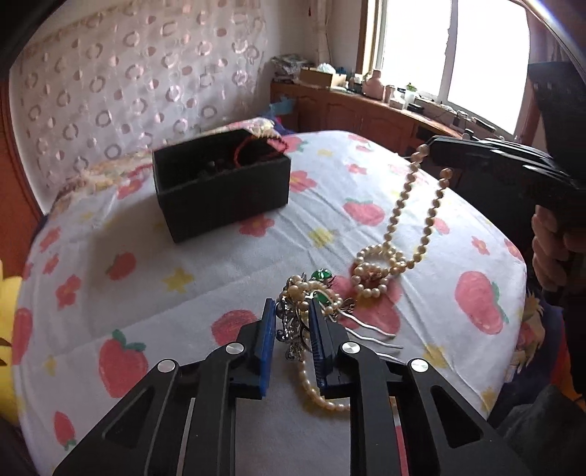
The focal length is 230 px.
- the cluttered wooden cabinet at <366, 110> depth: 124 cm.
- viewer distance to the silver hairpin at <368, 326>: 15 cm.
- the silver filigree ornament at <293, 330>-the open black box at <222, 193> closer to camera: The silver filigree ornament.
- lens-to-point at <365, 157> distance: 36 cm.
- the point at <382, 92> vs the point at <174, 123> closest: The point at <382, 92>.
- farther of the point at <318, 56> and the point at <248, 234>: The point at <318, 56>.
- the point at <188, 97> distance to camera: 147 cm.
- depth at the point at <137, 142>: 144 cm.
